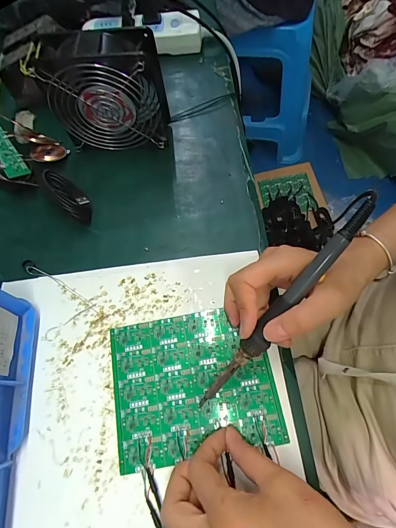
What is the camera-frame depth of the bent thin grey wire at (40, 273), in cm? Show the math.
Edges: (27, 260), (59, 327)
Actual size across the view ≈ 7.8 cm
Size in the image = √((59 - 27)² + (327 - 260)²) = 74 px
Focal length ≈ 320 px
Distance from the camera = focal length × actual size / size in the image = 320 × 7.8 / 74 = 33.7 cm
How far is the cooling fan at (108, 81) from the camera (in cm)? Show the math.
Edges: (34, 78), (162, 78)
Actual size across the view ≈ 14.0 cm
Size in the image = 162 - 34 = 128 px
Distance from the camera = focal length × actual size / size in the image = 320 × 14.0 / 128 = 35.0 cm
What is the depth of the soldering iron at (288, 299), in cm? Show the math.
Edges: (376, 194), (200, 407)
Actual size across the view ≈ 21.9 cm
Size in the image = √((376 - 200)² + (407 - 194)²) = 276 px
Distance from the camera = focal length × actual size / size in the image = 320 × 21.9 / 276 = 25.4 cm
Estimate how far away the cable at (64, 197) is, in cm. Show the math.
Edges: (42, 174), (91, 218)
Actual size across the view ≈ 7.6 cm
Size in the image = √((91 - 42)² + (218 - 174)²) = 66 px
Distance from the camera = focal length × actual size / size in the image = 320 × 7.6 / 66 = 36.8 cm
